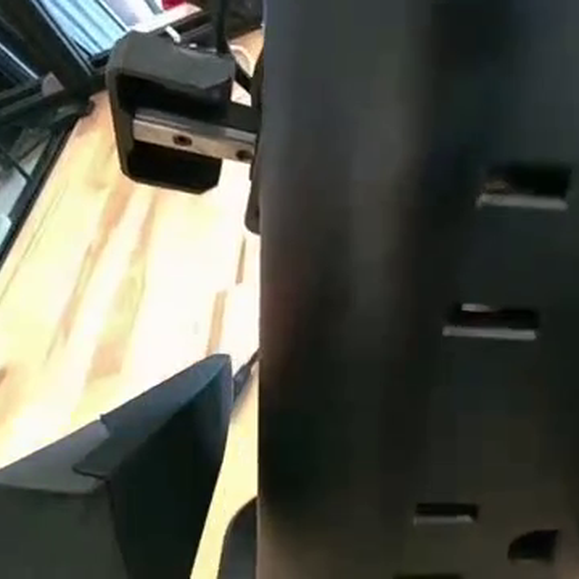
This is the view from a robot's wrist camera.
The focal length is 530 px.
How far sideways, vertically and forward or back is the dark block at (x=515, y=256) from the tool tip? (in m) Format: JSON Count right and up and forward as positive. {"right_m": 0.01, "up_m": 0.04, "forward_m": -0.04}
